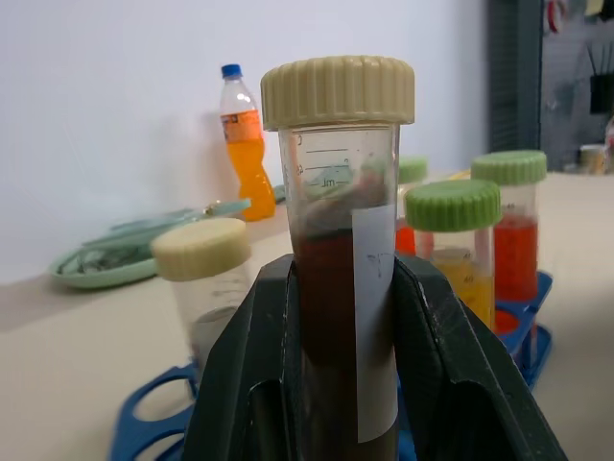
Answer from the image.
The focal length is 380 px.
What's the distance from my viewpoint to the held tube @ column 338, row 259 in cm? 7.8 cm.
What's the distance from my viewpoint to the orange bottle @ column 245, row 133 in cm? 59.2 cm.
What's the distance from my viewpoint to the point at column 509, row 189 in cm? 18.7 cm.
